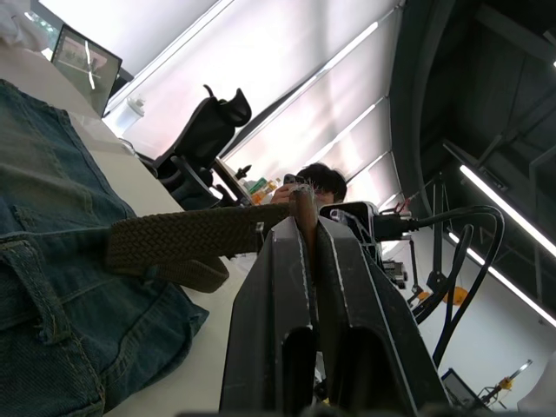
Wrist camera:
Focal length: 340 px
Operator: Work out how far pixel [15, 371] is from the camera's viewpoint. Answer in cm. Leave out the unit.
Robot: 14.9
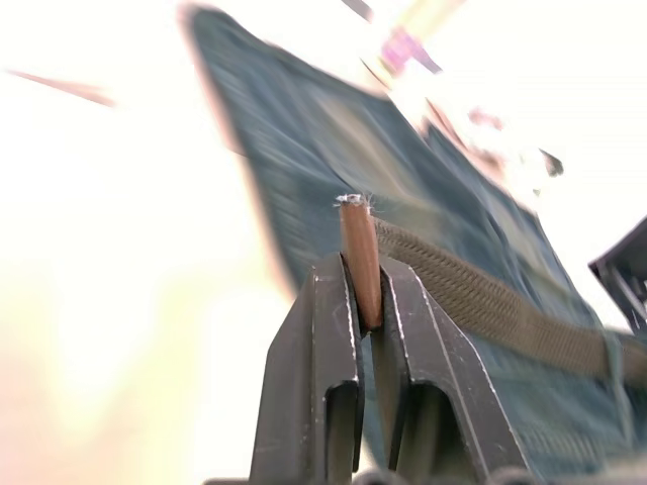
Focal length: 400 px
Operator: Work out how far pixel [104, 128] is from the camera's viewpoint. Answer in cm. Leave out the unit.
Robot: 17.3
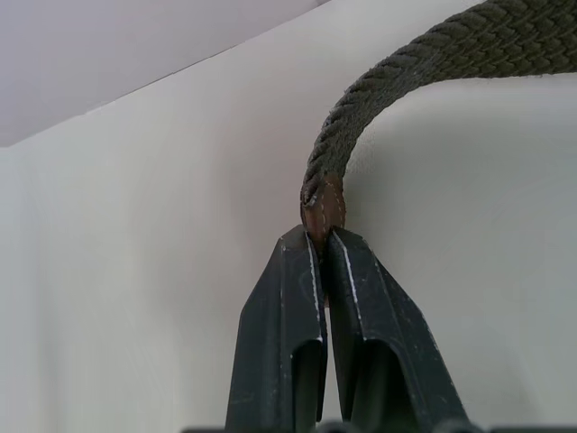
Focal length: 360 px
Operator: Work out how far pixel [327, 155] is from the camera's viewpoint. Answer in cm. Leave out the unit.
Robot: 9.5
